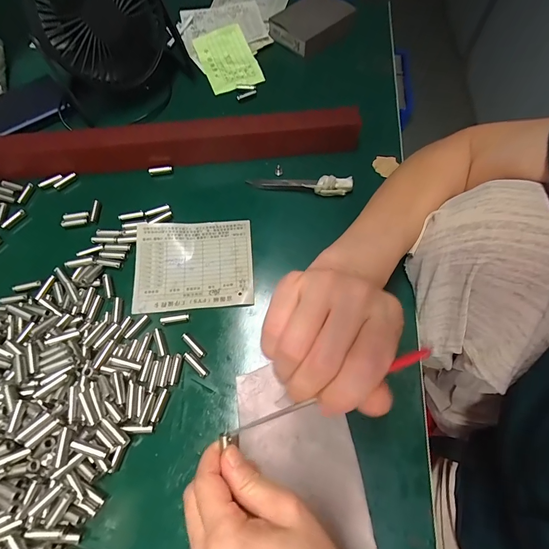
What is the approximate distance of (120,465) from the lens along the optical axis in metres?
0.251

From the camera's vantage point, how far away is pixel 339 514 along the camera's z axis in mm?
233

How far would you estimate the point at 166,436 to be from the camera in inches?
10.18

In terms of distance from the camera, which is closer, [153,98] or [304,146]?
[304,146]

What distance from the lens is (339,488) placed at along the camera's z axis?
0.238 meters

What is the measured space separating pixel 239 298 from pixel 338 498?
0.550ft

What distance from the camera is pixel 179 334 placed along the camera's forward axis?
11.36 inches

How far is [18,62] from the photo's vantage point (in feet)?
1.356

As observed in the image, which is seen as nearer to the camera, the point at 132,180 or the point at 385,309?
the point at 385,309

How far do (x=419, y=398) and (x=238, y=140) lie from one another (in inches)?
11.35

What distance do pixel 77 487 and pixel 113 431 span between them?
4.0 centimetres

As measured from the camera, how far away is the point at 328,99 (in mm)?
414

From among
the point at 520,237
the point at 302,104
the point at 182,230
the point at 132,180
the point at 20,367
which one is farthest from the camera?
the point at 302,104

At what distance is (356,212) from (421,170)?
0.266ft

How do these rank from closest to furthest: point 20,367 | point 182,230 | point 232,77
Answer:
point 20,367 → point 182,230 → point 232,77

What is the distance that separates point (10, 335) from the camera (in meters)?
0.281

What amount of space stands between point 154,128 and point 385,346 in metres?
0.311

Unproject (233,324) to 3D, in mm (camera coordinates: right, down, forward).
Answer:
(-36, 44, 296)

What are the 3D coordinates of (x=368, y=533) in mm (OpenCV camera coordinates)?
(63, 174, 227)

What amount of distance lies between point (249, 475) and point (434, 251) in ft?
0.642

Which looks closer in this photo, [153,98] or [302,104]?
[153,98]

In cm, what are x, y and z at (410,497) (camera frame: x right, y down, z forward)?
(9.5, 15.7, 23.7)

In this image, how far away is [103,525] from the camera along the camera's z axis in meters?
0.237
